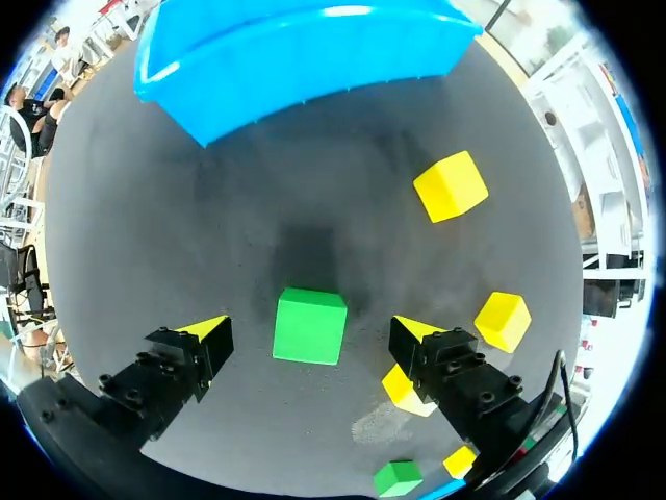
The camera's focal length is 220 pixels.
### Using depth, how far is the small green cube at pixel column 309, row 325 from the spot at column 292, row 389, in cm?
6.3 centimetres

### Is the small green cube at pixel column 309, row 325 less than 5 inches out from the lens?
yes

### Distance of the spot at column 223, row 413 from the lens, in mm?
The depth is 109 millimetres.

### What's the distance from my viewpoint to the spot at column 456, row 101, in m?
I'd estimate 0.123 metres.

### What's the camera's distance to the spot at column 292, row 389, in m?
It's about 0.111 metres away.

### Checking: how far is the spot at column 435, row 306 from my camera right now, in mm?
Depth: 114 millimetres.

